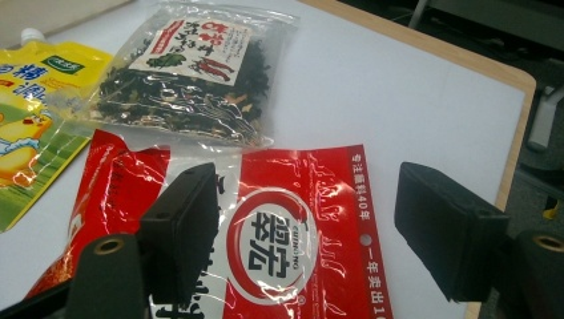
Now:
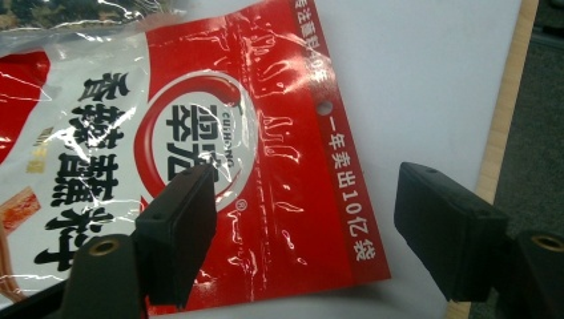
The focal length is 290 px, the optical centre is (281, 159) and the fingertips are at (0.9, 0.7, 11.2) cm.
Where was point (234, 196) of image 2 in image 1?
[297, 292]
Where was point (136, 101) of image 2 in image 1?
[229, 200]
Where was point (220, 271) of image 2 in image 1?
out of view
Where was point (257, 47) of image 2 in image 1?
[321, 181]
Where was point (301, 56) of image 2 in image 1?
[352, 196]
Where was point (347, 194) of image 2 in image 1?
[377, 309]
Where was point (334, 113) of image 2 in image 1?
[372, 246]
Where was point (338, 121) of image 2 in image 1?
[374, 252]
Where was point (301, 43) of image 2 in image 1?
[353, 187]
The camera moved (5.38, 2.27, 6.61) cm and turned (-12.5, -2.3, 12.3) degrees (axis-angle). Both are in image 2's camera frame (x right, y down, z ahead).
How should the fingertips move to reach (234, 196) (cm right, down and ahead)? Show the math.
In image 1: (297, 292)
Lens distortion: small
Corrected for the turn = (297, 292) rotated by (12.5, 2.3, -12.3) degrees = (327, 215)
Disparity in x = 327 - 234 = 93 px
Pixels from centre = 327 - 281 = 46 px
Depth = (focal length * move right - pixels from centre * move ahead) / disparity = (290 * 5.38 - 46 * 6.61) / 93 = (1560.2 - 304.06) / 93 = 1256.14 / 93 = 13.5 cm
Right of the camera = (x - centre x) * depth / focal length = (234 - 281) * 13.5 / 290 = -2.2 cm
Down from the camera = (y - centre y) * depth / focal length = (196 - 159) * 13.5 / 290 = 1.7 cm
From the fingertips = (right, down, depth) - fingertips = (-2.2, 1.7, 13.5) - (0.9, 0.7, 11.2) = (-3.1, 1.0, 2.3) cm
Would the fingertips close on that exact spot? no
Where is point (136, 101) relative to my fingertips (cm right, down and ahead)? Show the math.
In image 1: (229, 200)
Lens distortion: small
Corrected for the turn = (229, 200) rotated by (12.5, 2.3, -12.3) degrees = (244, 146)
Disparity in x = 244 - 136 = 108 px
Pixels from centre = 244 - 281 = -37 px
Depth = (focal length * move right - pixels from centre * move ahead) / disparity = (290 * 5.38 - (-37) * 6.61) / 108 = (1560.2 - (-244.57)) / 108 = 1804.77 / 108 = 16.7 cm
Right of the camera = (x - centre x) * depth / focal length = (136 - 281) * 16.7 / 290 = -8.3 cm
Down from the camera = (y - centre y) * depth / focal length = (101 - 159) * 16.7 / 290 = -3.3 cm
From the fingertips = (right, down, depth) - fingertips = (-8.3, -3.3, 16.7) - (0.9, 0.7, 11.2) = (-9.2, -4.0, 5.5) cm
Would the fingertips close on that exact spot? no
